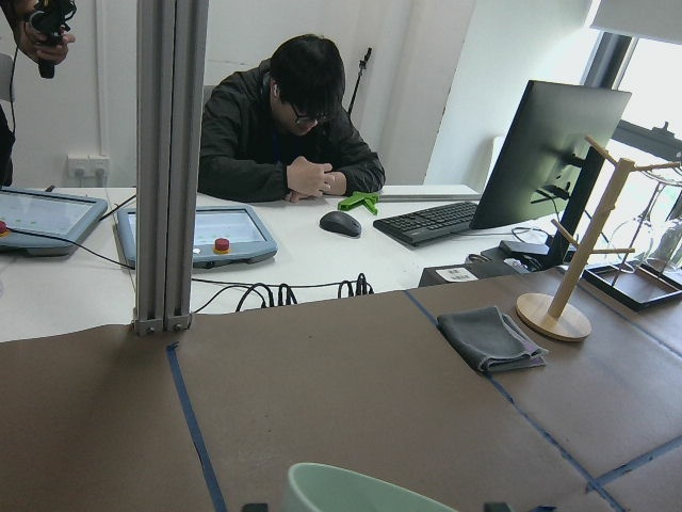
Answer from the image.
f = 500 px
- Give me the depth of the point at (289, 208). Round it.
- ~1.3m
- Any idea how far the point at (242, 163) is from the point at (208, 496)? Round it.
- ~1.0m
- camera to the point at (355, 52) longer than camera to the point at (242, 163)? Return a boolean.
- true
